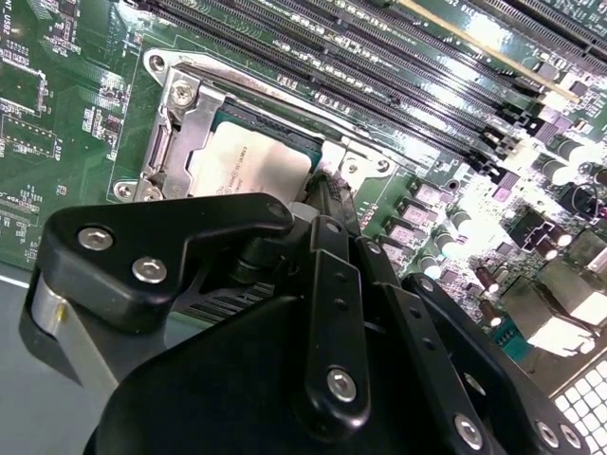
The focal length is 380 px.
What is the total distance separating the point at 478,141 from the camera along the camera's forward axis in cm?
14.7

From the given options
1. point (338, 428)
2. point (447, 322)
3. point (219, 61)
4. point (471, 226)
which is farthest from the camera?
point (471, 226)

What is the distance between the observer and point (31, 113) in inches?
5.74

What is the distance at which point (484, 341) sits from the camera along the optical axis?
10.6cm

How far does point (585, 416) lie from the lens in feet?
0.52

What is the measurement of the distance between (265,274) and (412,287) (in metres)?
0.05

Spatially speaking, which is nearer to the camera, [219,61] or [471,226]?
[219,61]

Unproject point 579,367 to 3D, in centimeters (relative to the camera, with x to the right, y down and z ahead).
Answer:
(12.4, 6.4, 16.6)

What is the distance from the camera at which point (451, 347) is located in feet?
0.35

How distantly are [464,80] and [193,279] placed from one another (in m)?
0.12

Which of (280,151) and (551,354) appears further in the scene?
(551,354)

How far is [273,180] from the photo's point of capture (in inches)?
5.91

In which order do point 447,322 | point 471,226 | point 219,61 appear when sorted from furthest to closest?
1. point 471,226
2. point 219,61
3. point 447,322

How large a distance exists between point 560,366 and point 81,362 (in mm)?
197

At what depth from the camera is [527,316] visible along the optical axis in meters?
0.17

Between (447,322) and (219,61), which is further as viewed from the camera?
(219,61)

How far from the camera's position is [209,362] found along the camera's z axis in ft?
0.21

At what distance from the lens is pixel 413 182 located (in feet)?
0.52

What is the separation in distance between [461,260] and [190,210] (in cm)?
13.6

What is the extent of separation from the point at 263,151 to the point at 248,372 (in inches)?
3.70

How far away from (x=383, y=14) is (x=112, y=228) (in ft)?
0.36

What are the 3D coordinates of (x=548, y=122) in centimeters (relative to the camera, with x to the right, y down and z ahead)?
(8.5, -3.5, 12.9)

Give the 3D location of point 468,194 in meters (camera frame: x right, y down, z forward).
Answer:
(0.072, -0.013, 0.163)
